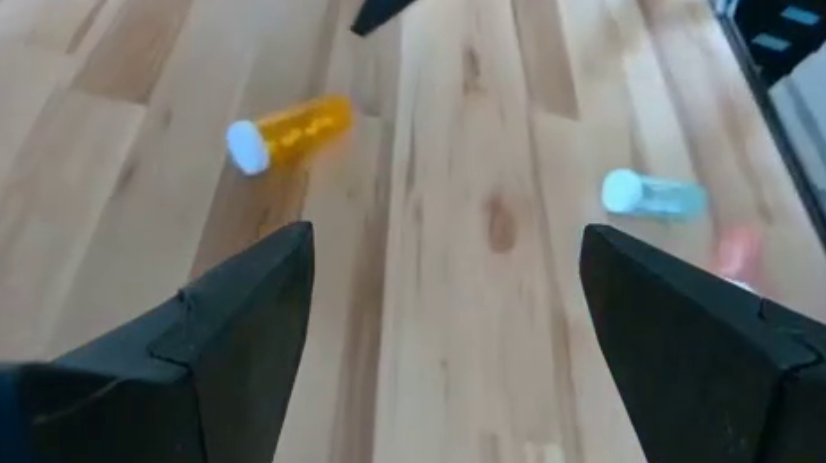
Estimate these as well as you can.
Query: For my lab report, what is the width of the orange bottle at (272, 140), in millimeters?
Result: 28 millimeters.
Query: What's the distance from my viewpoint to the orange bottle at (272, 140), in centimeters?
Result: 28.9 centimeters.
